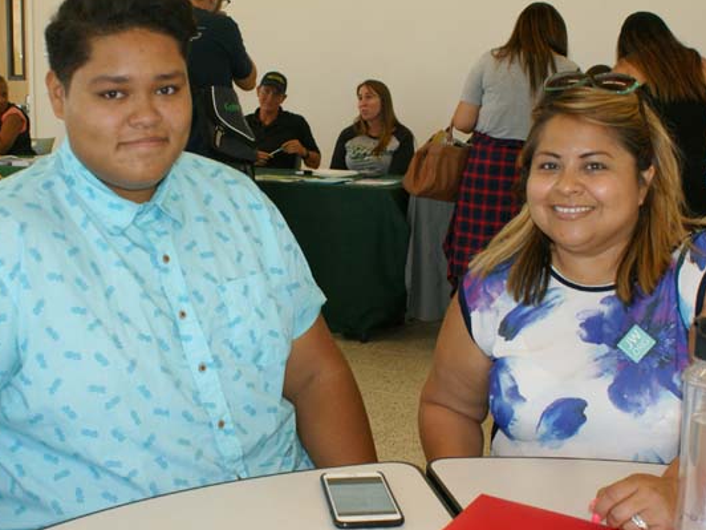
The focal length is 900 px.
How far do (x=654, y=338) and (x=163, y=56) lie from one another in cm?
87

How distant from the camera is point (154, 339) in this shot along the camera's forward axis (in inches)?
49.5

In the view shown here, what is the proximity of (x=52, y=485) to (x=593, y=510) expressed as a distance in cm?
71

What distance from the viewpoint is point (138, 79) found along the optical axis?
1302mm

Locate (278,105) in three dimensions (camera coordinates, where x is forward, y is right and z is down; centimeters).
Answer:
(565, -47, -100)

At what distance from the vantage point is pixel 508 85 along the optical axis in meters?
3.79

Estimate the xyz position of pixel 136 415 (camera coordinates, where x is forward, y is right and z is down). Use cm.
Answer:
(123, -30, 20)

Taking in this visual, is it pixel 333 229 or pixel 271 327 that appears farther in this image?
pixel 333 229

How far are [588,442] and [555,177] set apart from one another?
0.45 m

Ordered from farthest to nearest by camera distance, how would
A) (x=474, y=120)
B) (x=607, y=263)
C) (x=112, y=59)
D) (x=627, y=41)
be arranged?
(x=474, y=120), (x=627, y=41), (x=607, y=263), (x=112, y=59)

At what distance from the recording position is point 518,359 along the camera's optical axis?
57.9 inches

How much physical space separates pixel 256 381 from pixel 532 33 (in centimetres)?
276

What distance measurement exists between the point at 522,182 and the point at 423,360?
250 cm

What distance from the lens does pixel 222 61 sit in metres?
3.63

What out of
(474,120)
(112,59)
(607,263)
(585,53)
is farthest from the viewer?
(585,53)

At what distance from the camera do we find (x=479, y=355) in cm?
155

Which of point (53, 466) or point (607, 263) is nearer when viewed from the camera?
point (53, 466)

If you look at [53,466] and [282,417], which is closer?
[53,466]

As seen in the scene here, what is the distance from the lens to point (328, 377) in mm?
1555

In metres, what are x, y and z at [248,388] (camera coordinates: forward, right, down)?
(1.37, -0.16, 0.19)

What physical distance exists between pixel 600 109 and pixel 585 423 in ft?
1.71

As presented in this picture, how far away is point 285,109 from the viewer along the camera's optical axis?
6.51 meters

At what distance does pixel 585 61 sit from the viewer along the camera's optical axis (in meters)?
5.47
